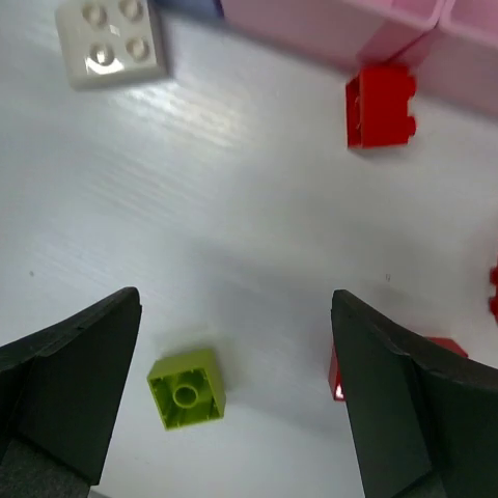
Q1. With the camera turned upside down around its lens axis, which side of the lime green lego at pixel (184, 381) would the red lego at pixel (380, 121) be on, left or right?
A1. left

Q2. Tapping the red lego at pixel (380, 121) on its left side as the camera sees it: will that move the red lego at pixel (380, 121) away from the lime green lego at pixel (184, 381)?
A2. yes

